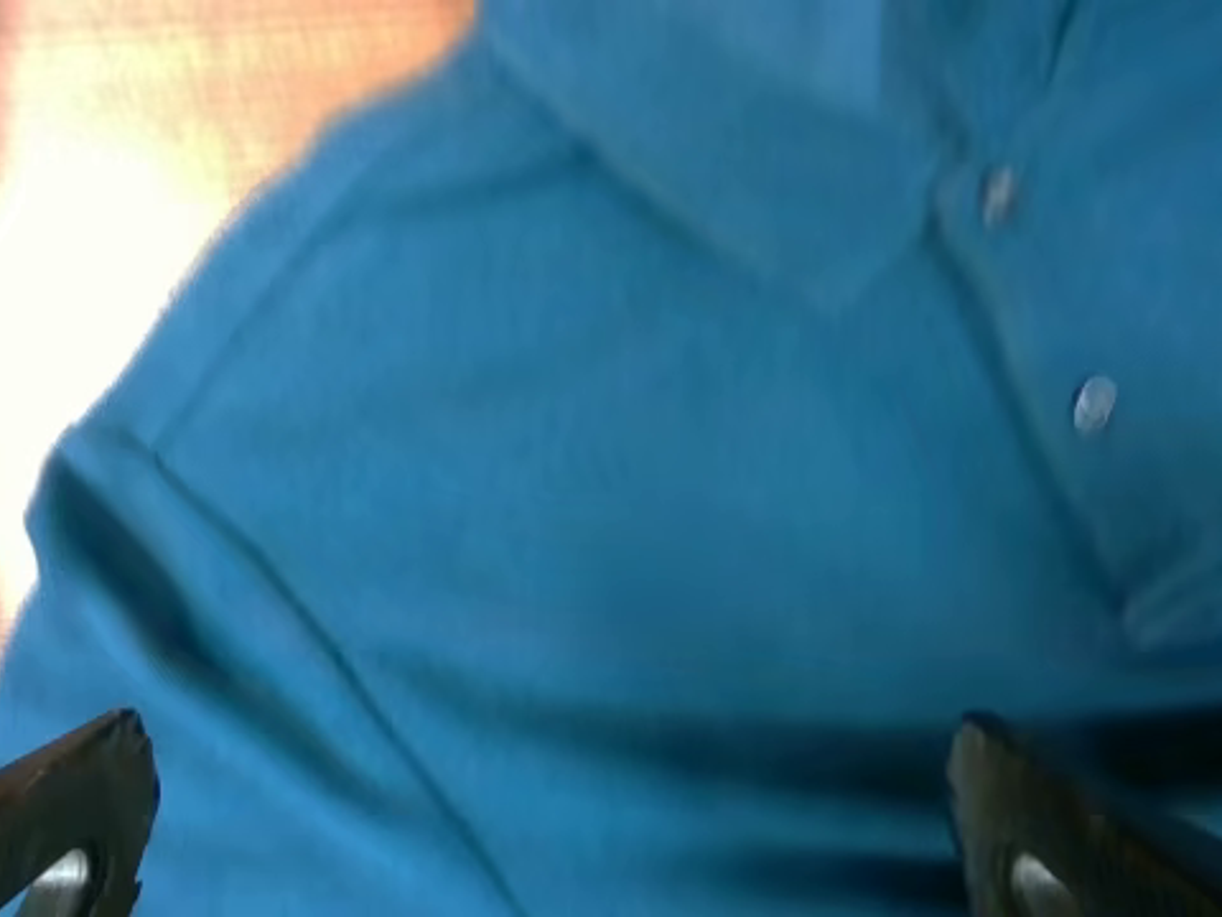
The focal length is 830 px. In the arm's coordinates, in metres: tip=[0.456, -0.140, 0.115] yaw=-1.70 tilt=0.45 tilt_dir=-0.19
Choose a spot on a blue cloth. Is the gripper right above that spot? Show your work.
Blue cloth: at (744, 408)
Going straight down, the gripper lands at: (537, 584)
Offset right in the picture ≈ 0.054 m
Offset up in the picture ≈ 0.047 m
Picture right, in the arm's axes = (cos(yaw), sin(yaw)) = (cos(-1.70), sin(-1.70)) = (-0.129, -0.992)
Picture up, in the arm's axes = (-sin(yaw), cos(yaw)) = (0.992, -0.129)
Move = offset right × picture right + offset up × picture up = 0.054 × (-0.129, -0.992) + 0.047 × (0.992, -0.129) = (0.040, -0.060) m
New position = tip + move = (0.456, -0.140) + (0.040, -0.060) = (0.496, -0.200) m
Length of the move = √(0.040² + (-0.060)²) = 0.072 m
Lined up (within 0.02 m)? 0.072 ≥ 0.02, so no
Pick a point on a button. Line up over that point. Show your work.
Button: at (1095, 398)
Going straight down, the gripper lands at: (537, 584)
Offset right in the picture ≈ 0.150 m
Offset up in the picture ≈ 0.051 m
Picture right, in the arm's axes = (cos(yaw), sin(yaw)) = (cos(-1.70), sin(-1.70)) = (-0.129, -0.992)
Picture up, in the arm's axes = (-sin(yaw), cos(yaw)) = (0.992, -0.129)
Move = offset right × picture right + offset up × picture up = 0.150 × (-0.129, -0.992) + 0.051 × (0.992, -0.129) = (0.031, -0.155) m
New position = tip + move = (0.456, -0.140) + (0.031, -0.155) = (0.487, -0.295) m
Length of the move = √(0.031² + (-0.155)²) = 0.158 m
Lined up already (within 0.02 m)? 0.158 ≥ 0.02, so no
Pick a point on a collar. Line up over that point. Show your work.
Collar: at (762, 149)
Going straight down, the gripper lands at: (537, 584)
Offset right in the picture ≈ 0.058 m
Offset up in the picture ≈ 0.114 m
Picture right, in the arm's axes = (cos(yaw), sin(yaw)) = (cos(-1.70), sin(-1.70)) = (-0.129, -0.992)
Picture up, in the arm's axes = (-sin(yaw), cos(yaw)) = (0.992, -0.129)
Move = offset right × picture right + offset up × picture up = 0.058 × (-0.129, -0.992) + 0.114 × (0.992, -0.129) = (0.106, -0.072) m
New position = tip + move = (0.456, -0.140) + (0.106, -0.072) = (0.562, -0.212) m
Length of the move = √(0.106² + (-0.072)²) = 0.128 m
Lined up already (within 0.02 m)? 0.128 ≥ 0.02, so no
